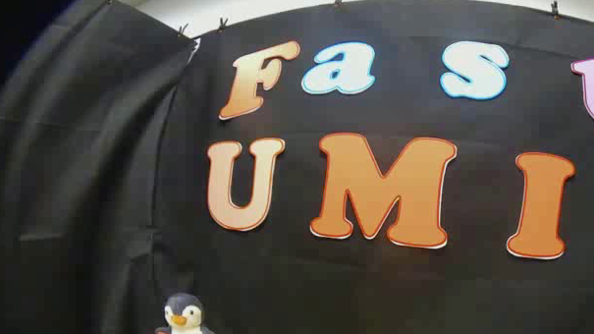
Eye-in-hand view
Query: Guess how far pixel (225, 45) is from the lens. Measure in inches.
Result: 50.9 in
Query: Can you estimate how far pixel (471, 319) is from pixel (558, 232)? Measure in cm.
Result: 34.7 cm
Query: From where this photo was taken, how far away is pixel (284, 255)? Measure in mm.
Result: 891 mm
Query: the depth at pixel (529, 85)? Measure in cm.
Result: 71.4 cm
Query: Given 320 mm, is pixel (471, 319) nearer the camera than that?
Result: no
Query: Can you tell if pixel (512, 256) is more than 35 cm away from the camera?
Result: yes
